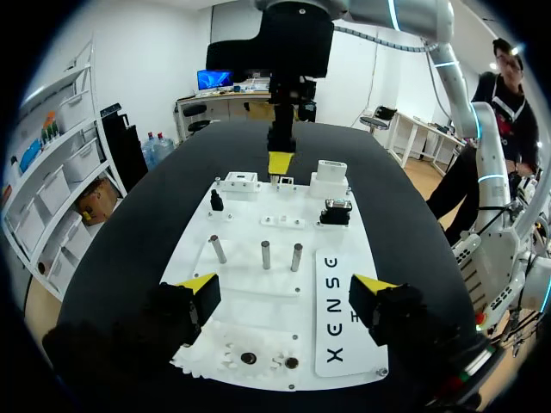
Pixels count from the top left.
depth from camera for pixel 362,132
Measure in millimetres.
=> 684
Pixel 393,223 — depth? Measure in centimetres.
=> 26.1
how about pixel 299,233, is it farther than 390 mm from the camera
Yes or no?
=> no
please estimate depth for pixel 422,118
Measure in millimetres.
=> 1797
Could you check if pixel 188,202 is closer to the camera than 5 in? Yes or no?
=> no
